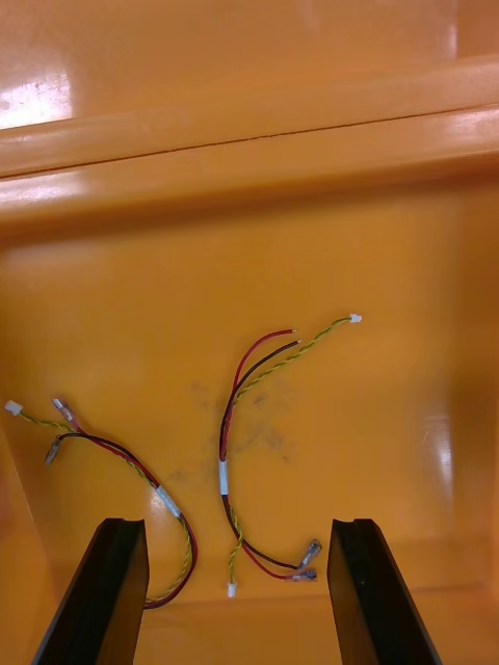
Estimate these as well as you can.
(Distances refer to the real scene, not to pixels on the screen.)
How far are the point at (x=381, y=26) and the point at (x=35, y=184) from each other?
about 0.166 m
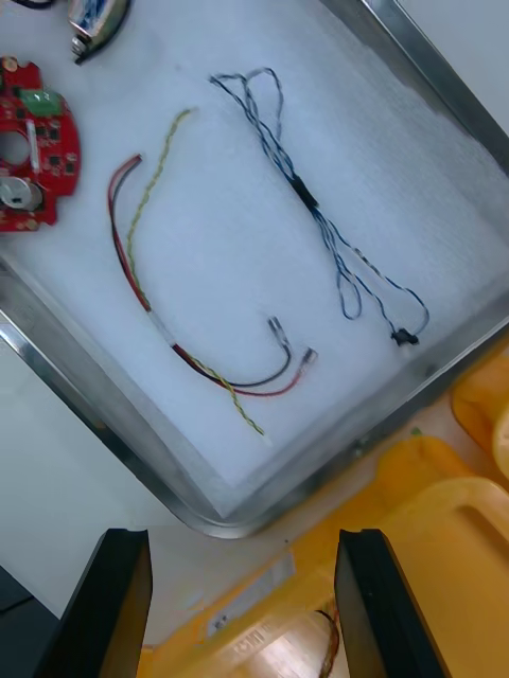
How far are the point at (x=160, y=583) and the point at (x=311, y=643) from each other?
about 0.112 m
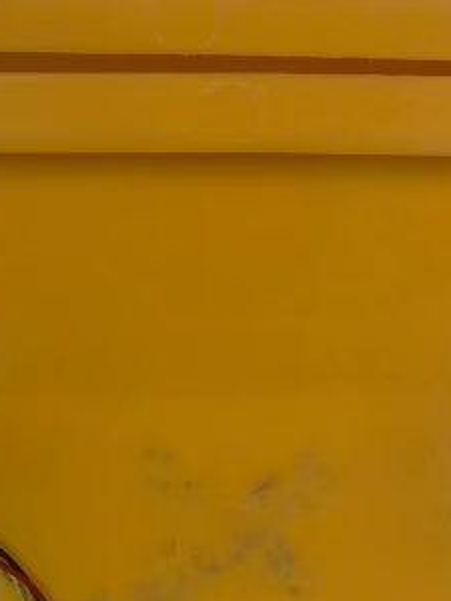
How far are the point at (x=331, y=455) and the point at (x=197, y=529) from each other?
about 0.051 m
